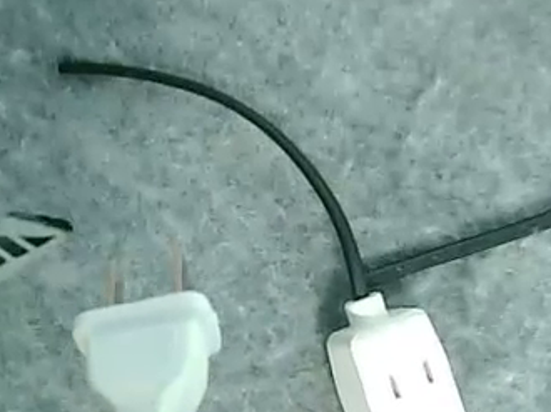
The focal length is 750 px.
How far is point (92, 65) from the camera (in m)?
0.228
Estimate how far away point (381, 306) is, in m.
0.221
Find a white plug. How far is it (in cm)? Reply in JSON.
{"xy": [396, 387], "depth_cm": 21.2}
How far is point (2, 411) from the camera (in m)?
0.235
